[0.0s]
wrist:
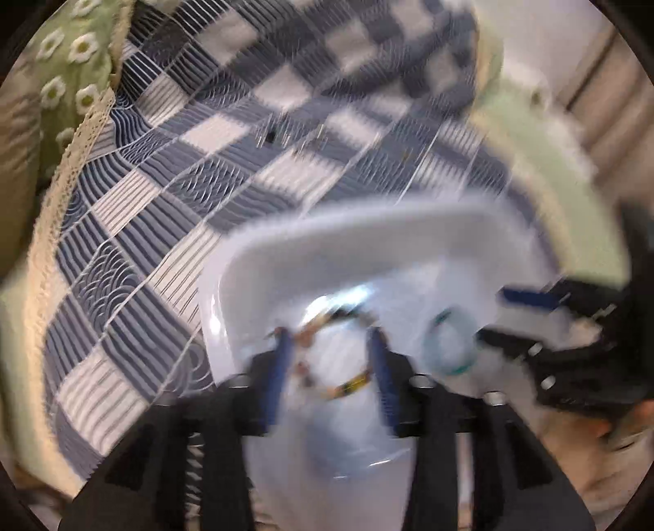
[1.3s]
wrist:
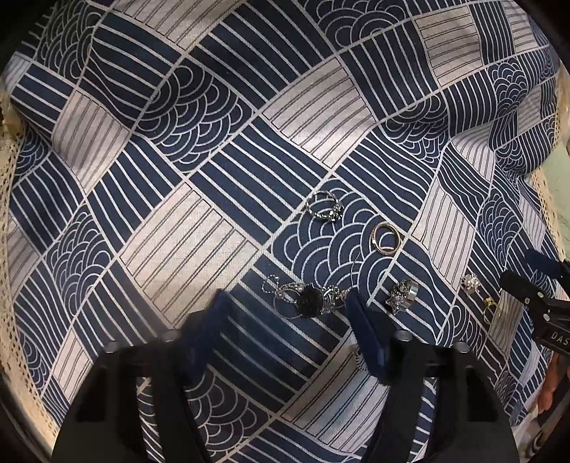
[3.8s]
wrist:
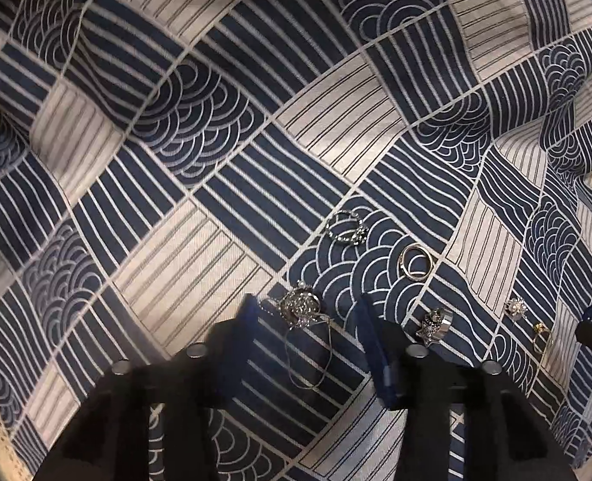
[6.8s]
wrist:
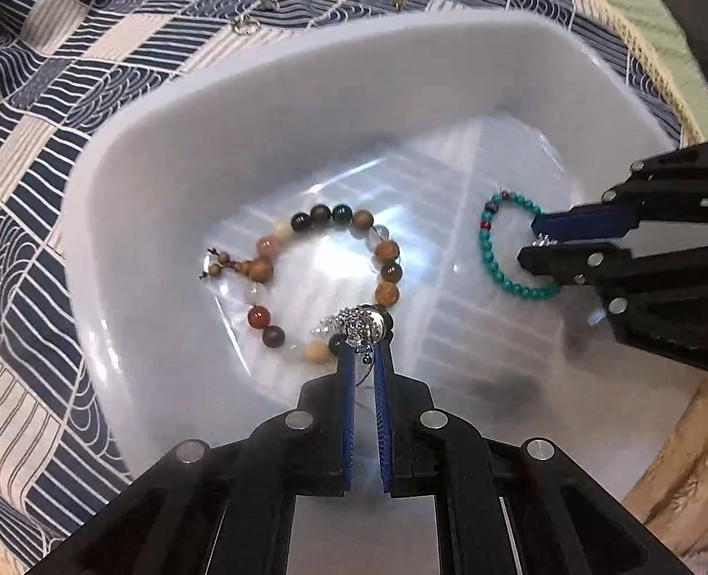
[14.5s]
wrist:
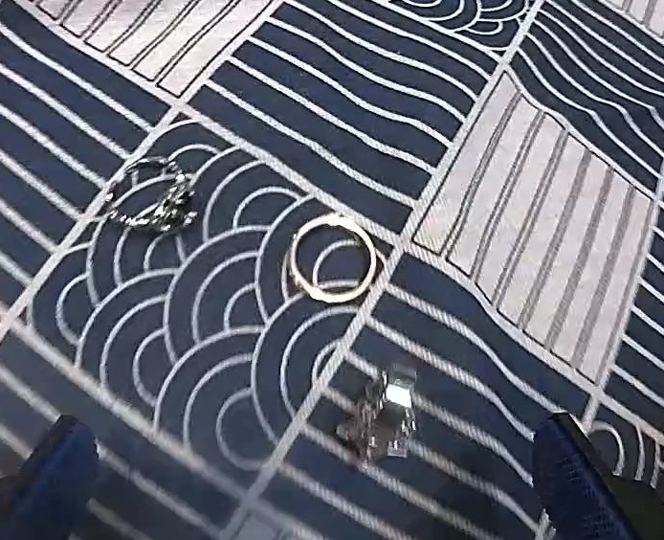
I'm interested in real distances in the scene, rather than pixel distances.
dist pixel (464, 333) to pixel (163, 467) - 3 inches.
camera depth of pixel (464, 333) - 6 inches.
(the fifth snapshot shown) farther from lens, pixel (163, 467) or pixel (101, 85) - Pixel (101, 85).
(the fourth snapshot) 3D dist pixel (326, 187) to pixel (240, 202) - 2 inches.
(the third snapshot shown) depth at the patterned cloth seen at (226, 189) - 6 inches.
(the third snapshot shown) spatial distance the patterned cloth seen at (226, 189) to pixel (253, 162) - 1 inch.
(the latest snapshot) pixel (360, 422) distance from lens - 6 inches.
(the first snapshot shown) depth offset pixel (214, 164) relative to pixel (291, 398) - 3 inches.
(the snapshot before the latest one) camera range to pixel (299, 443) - 3 inches.
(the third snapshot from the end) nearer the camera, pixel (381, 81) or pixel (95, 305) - Pixel (95, 305).
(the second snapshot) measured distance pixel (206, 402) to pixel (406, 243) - 7 inches.
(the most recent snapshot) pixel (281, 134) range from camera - 6 inches.
